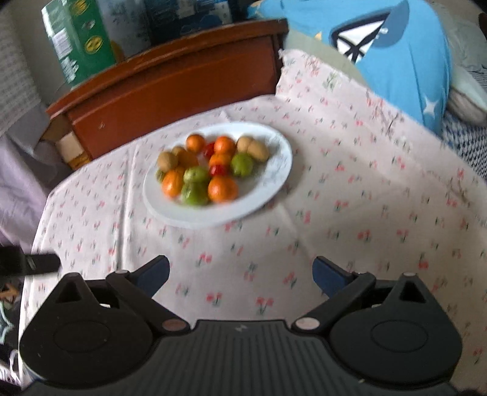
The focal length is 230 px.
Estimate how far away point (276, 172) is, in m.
0.265
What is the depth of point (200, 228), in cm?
24.5
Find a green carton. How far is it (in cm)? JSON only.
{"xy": [82, 54], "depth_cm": 25.2}
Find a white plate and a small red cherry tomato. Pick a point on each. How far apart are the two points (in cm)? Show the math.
White plate: at (257, 189), depth ≈ 25.5 cm
Small red cherry tomato: at (217, 169), depth ≈ 25.6 cm
Difference in the image plane ≈ 5.1 cm
Depth difference = 25.6 − 25.5 = 0.1 cm
Distance = √(difference in the image plane² + depth difference²) = √(5.1² + 0.1²) = 5.1 cm
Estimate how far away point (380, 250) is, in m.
0.180
